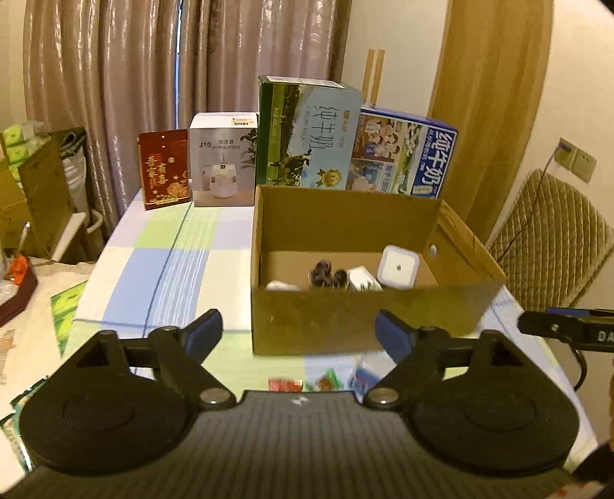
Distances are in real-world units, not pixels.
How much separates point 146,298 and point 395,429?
0.43 metres

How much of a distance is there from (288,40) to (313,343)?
1420mm

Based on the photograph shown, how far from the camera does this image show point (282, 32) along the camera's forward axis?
3.636ft

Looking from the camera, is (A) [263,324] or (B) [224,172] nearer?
(A) [263,324]

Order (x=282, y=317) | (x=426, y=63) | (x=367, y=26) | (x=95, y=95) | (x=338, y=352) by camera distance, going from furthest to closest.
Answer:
(x=95, y=95)
(x=367, y=26)
(x=426, y=63)
(x=338, y=352)
(x=282, y=317)

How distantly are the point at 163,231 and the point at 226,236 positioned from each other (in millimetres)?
131

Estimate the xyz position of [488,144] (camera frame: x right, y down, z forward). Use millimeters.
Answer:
(612, -349, 776)

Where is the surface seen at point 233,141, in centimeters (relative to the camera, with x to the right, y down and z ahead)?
(-14.3, -21.2, 52.3)

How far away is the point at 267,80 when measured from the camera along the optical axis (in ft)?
1.55

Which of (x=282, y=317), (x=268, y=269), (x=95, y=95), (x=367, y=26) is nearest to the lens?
(x=282, y=317)

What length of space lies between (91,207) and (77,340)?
148.0cm

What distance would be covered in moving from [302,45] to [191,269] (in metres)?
1.31

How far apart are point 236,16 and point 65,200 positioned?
1.19m

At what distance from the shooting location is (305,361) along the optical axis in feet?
1.17

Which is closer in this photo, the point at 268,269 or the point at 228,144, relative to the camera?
the point at 268,269

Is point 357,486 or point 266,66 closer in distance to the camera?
point 357,486

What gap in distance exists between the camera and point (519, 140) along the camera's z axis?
78.8cm

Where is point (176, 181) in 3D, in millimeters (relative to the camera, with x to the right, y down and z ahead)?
(-280, -146, 560)

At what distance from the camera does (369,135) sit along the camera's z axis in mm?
612

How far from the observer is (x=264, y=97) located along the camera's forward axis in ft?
1.56

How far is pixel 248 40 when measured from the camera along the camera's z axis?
1.10m

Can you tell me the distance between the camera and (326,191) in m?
0.45

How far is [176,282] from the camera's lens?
0.43 metres
